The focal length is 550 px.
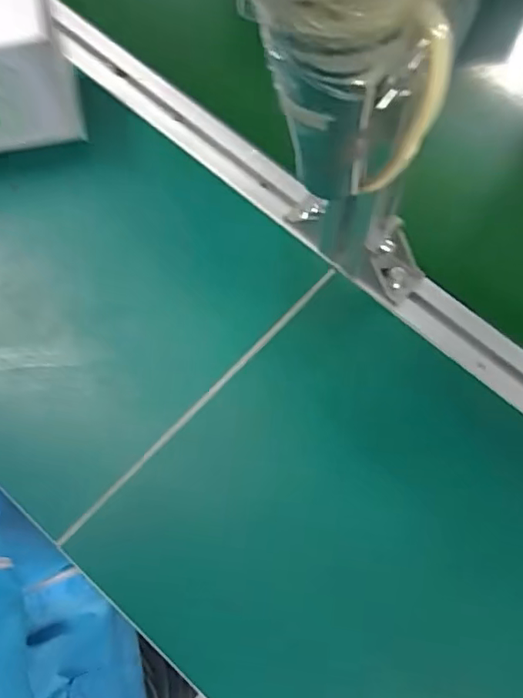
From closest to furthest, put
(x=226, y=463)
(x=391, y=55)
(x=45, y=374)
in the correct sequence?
(x=391, y=55) < (x=45, y=374) < (x=226, y=463)

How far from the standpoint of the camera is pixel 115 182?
507 mm

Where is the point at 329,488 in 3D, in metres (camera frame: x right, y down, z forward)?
(0.055, 0.121, 0.448)

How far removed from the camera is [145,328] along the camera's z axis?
0.447 m

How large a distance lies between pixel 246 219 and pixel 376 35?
0.853 ft

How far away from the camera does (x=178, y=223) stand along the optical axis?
1.620ft

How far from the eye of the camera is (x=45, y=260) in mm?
476

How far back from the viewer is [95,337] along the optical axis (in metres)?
0.442

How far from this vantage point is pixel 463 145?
635 millimetres

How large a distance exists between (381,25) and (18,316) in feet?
1.093

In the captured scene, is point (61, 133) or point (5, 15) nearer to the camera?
point (5, 15)

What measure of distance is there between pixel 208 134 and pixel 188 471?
0.290 m

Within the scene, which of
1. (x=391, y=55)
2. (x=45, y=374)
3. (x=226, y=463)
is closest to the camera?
(x=391, y=55)

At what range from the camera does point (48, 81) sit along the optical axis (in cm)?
45.5

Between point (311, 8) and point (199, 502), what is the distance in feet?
1.155

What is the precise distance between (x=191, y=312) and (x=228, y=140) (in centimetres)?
15.9

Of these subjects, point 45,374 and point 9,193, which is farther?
point 9,193

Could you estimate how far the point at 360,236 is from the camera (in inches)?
17.61

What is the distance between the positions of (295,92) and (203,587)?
0.360m

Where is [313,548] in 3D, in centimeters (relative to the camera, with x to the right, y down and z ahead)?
(4.3, 17.1, 44.1)

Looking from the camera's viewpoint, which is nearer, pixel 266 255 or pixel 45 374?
pixel 45 374

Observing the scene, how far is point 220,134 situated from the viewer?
520 millimetres

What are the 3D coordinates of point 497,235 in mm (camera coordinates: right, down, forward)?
(266, -117, 678)
